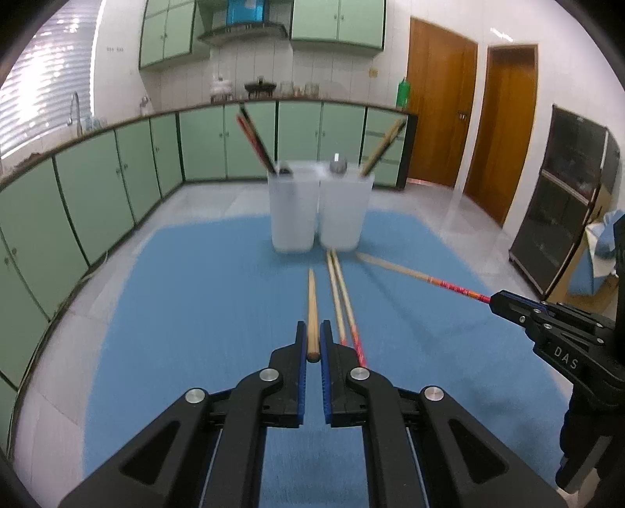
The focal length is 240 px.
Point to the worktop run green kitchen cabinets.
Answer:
(97,188)

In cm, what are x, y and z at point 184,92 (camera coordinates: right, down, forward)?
(-140.4, -189.7, 183.0)

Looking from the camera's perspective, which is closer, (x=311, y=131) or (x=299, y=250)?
(x=299, y=250)

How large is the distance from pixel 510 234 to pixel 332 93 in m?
2.217

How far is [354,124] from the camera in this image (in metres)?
1.715

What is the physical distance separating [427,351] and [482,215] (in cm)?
243.6

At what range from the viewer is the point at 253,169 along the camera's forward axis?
6.504ft

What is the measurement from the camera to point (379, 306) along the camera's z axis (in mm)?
298

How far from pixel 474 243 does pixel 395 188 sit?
3.008 ft

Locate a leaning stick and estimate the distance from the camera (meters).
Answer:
[385, 145], 0.312 meters

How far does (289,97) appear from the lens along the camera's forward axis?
1.609m

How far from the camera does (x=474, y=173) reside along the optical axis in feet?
7.333

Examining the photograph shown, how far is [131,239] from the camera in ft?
4.136

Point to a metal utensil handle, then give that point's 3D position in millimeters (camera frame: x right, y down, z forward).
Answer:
(338, 164), at (41, -161, 356)

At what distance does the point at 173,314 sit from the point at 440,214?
2051 mm

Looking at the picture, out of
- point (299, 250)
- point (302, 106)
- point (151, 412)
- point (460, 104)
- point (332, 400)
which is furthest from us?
point (460, 104)

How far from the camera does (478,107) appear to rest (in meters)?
1.788

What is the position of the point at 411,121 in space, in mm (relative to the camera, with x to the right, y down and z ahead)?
(854, -1236, 1650)

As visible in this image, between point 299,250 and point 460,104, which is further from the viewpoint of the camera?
point 460,104

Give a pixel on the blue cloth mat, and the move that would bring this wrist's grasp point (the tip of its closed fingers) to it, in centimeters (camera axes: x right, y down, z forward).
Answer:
(195, 312), offset (-14.5, 2.3, 13.7)

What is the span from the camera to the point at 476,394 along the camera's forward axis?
0.634 feet
